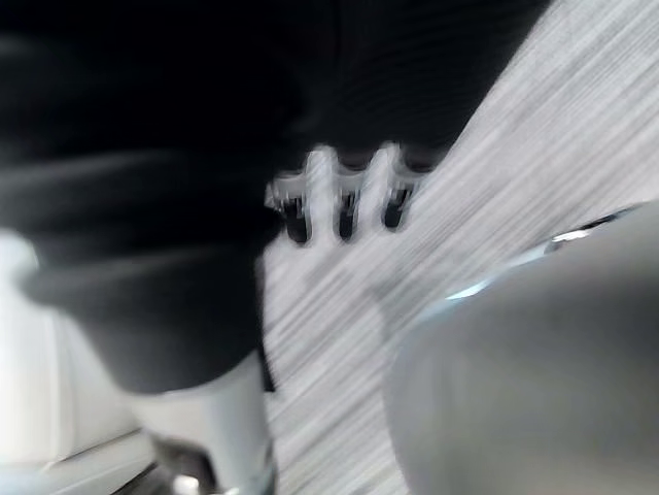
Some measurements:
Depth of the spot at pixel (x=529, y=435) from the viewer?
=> about 0.120 m
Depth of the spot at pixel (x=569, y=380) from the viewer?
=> about 0.113 m
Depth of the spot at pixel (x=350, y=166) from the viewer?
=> about 0.138 m
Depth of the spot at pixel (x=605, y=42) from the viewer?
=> about 0.481 m
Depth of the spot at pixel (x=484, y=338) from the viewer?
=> about 0.146 m
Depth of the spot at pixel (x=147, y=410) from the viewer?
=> about 0.062 m
